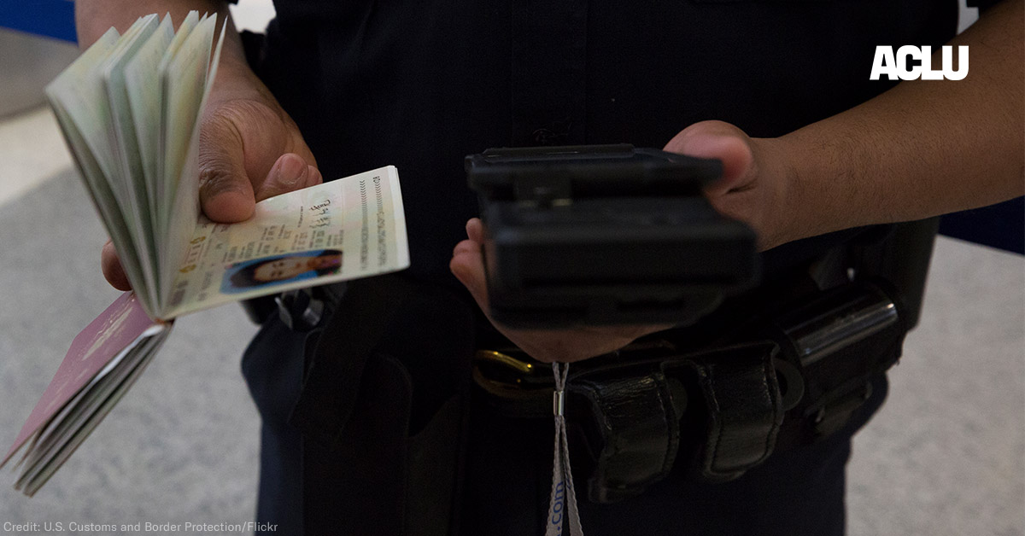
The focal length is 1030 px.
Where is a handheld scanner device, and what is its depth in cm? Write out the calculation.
Position in the image: (605, 236)
Opposite edges: (482, 218), (757, 257)
Size in pixels = sqrt((757 - 482)**2 + (257 - 218)**2) = 278 px
Actual size ~ 14.0 cm
Distance = focal length * actual size / size in pixels = 1030 * 14.0 / 278 = 51.9 cm
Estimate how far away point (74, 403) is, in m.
0.56
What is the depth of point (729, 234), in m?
0.50
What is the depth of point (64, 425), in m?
0.57
